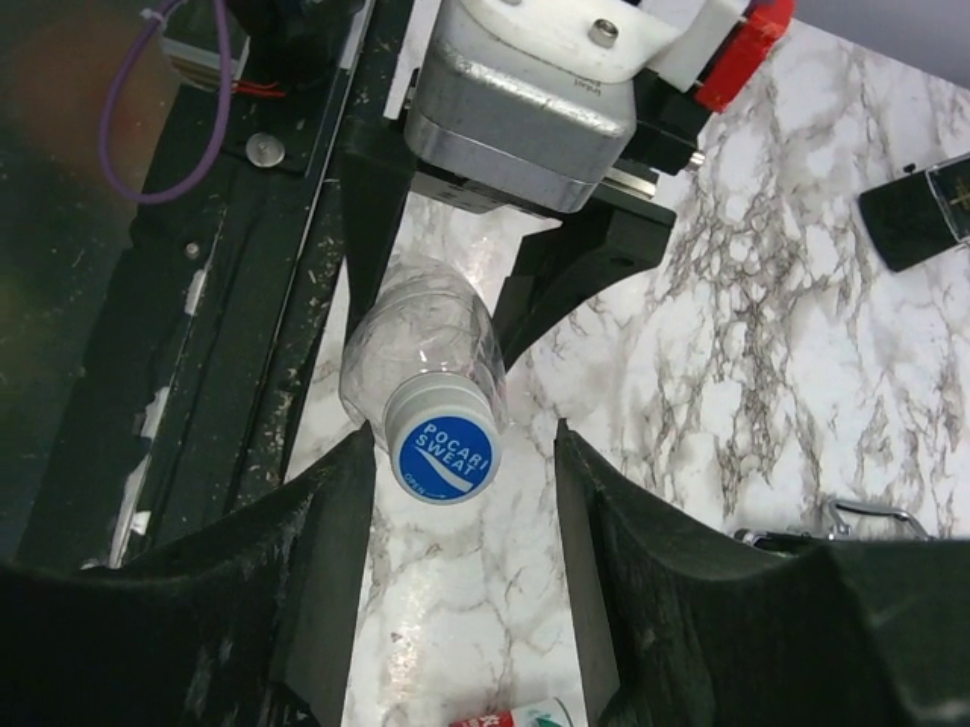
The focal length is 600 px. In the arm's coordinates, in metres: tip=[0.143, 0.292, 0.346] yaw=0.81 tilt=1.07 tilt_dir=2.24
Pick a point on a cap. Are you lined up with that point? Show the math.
Cap: pixel (440, 423)
Going straight down, the gripper lands at: (459, 446)
Gap right in the image ≈ -0.006 m
Gap up in the image ≈ 0.006 m
Image right, in the arm's axes = (cos(yaw), sin(yaw)) = (cos(0.81), sin(0.81)) = (0.689, 0.724)
Image up, in the arm's axes = (-sin(yaw), cos(yaw)) = (-0.724, 0.689)
Move = gap right · image right + gap up · image up = -0.006 · (0.689, 0.724) + 0.006 · (-0.724, 0.689) = (-0.008, 0.000) m
Target = tip + move = (0.143, 0.292) + (-0.008, 0.000) = (0.135, 0.292) m
Length of the move = √((-0.008)² + 0.000²) = 0.008 m
Lined up (within 0.02 m)? 0.008 < 0.02, so yes
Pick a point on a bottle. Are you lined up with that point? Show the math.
Bottle: pixel (422, 371)
Going straight down, the gripper lands at: (459, 446)
Gap right in the image ≈ -0.007 m
Gap up in the image ≈ 0.023 m
Image right, in the arm's axes = (cos(yaw), sin(yaw)) = (cos(0.81), sin(0.81)) = (0.689, 0.724)
Image up, in the arm's axes = (-sin(yaw), cos(yaw)) = (-0.724, 0.689)
Move = gap right · image right + gap up · image up = -0.007 · (0.689, 0.724) + 0.023 · (-0.724, 0.689) = (-0.021, 0.011) m
Target = tip + move = (0.143, 0.292) + (-0.021, 0.011) = (0.122, 0.303) m
Length of the move = √((-0.021)² + 0.011²) = 0.024 m
Lined up (within 0.02 m)? 0.024 ≥ 0.02, so no
